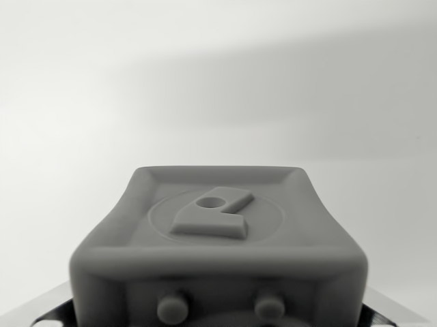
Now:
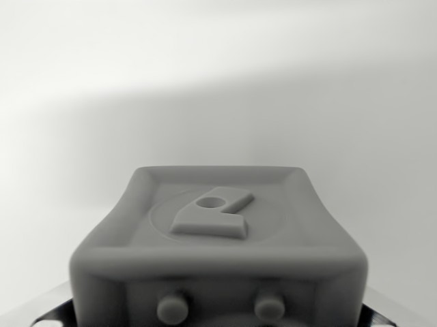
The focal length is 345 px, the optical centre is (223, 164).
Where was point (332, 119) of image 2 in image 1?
[350, 74]
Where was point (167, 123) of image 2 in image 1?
[250, 76]
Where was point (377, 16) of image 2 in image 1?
[378, 12]
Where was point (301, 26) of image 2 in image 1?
[333, 17]
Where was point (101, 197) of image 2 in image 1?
[206, 123]
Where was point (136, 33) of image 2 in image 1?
[236, 20]
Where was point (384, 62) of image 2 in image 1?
[382, 39]
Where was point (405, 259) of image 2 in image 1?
[395, 166]
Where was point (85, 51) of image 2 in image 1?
[205, 31]
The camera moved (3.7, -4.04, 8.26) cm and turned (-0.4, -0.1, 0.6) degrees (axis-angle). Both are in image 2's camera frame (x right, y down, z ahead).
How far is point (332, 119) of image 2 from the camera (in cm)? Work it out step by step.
Same point in image 1: (350, 74)
Lens distortion: small
Without the rotation = (350, 74) rotated by (0.4, 0.1, -0.6) degrees = (350, 70)
Disparity in y = 70 − 119 = -49 px
Pixels from centre = 70 − 164 = -94 px
Depth = (focal length × move down − pixels from centre × move ahead) / disparity = (345 × (-4.04) − (-94) × 8.26) / (-49) = (-1393.8 − (-776.44)) / (-49) = -617.36 / (-49) = 12.6 cm
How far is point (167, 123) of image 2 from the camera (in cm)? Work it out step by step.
Same point in image 1: (250, 76)
Lens distortion: small
Without the rotation = (250, 76) rotated by (0.4, 0.1, -0.6) degrees = (250, 73)
Disparity in x = 250 − 167 = 83 px
Pixels from centre = 250 − 223 = 27 px
Depth = (focal length × move right − pixels from centre × move ahead) / disparity = (345 × 3.7 − 27 × 8.26) / 83 = (1276.5 − 223.02) / 83 = 1053.48 / 83 = 12.7 cm
